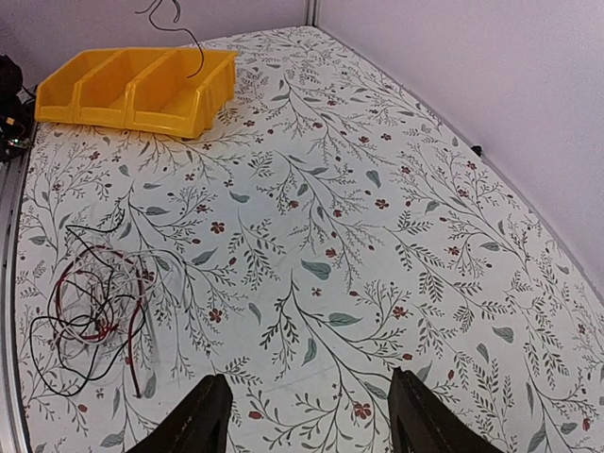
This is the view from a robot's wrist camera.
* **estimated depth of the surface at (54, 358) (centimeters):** 24
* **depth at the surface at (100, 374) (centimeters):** 24
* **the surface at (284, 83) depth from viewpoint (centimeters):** 55
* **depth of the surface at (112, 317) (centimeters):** 27
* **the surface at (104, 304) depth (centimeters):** 28
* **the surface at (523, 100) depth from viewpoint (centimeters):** 39
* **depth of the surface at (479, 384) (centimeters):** 26
